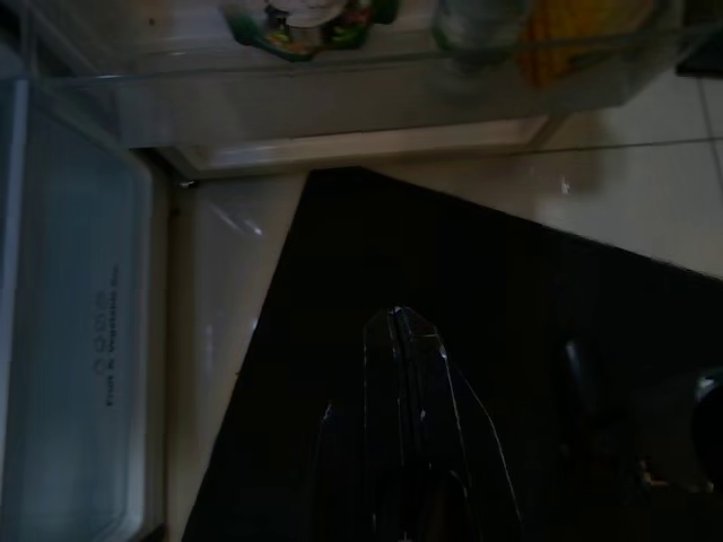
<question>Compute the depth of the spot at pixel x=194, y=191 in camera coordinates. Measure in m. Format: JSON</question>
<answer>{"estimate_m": 0.66}</answer>
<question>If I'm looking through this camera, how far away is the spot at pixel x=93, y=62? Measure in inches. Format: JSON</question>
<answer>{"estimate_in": 13}</answer>
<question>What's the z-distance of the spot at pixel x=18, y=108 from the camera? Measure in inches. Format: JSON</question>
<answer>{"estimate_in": 15}</answer>
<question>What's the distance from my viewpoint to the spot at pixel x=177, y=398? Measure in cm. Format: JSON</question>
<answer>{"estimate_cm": 61}</answer>
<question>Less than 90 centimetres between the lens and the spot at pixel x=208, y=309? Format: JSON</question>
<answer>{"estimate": true}</answer>
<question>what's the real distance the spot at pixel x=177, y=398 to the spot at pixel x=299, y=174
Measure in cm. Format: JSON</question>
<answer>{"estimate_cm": 36}</answer>
